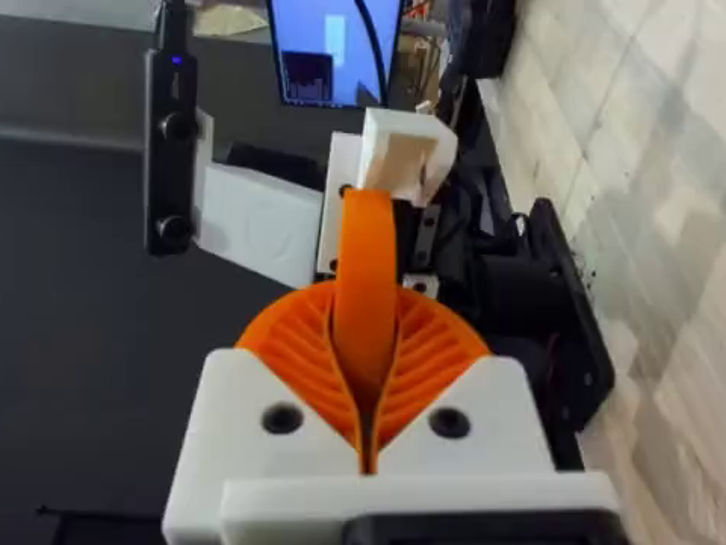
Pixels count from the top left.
What's the as-the-crow-flies distance from pixel (155, 121) to pixel (123, 506)?
[A] 2.2 ft
[B] 6.1 ft
[C] 3.7 ft
B
What's the as-the-crow-flies distance from pixel (24, 141) to pixel (254, 208)?
[A] 6.4 ft
[B] 11.0 ft
B
What's the as-the-crow-flies distance from pixel (596, 171) to pixel (310, 140)?
[A] 9.9 ft
[B] 4.7 ft
[C] 1.1 ft
[D] 2.2 ft
A
Check if pixel (254, 208) is closer to camera than pixel (310, 140).
[A] No
[B] Yes
B
Estimate depth: pixel (596, 171).
[A] 2.9 ft
[B] 2.0 ft
[C] 4.3 ft
[D] 1.4 ft
D
Find the distance between pixel (96, 291) and the camera.
[A] 1.6 ft
[B] 7.9 ft
[C] 3.6 ft
B
What's the range from the camera to pixel (123, 506)?
[A] 13.1 ft
[B] 8.8 ft
[C] 6.0 ft
C
I want to know how far pixel (155, 121) is from the camera.
[A] 1.0 ft
[B] 1.9 ft
A
